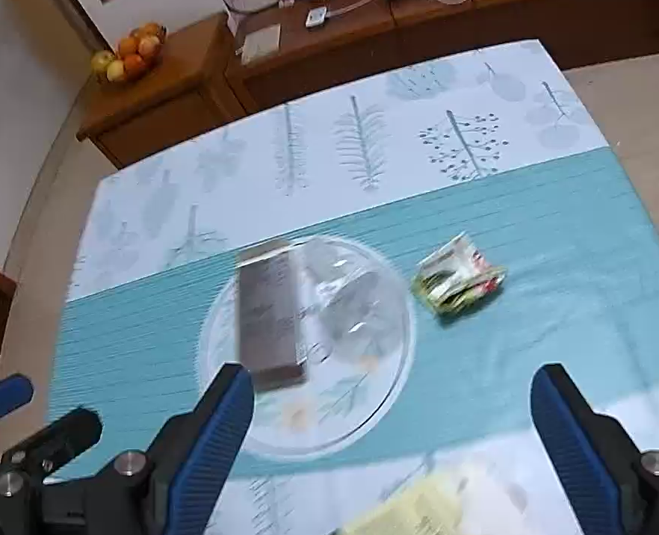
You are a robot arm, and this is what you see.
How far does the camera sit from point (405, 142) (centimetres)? Around 45.4 centimetres.
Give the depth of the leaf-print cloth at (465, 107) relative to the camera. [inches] Somewhere near 17.7 inches.
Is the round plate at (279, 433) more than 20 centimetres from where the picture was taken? yes
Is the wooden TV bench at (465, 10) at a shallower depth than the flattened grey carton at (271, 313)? no
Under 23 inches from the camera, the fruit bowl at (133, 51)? no
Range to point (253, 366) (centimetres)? 36.1 centimetres from the camera.
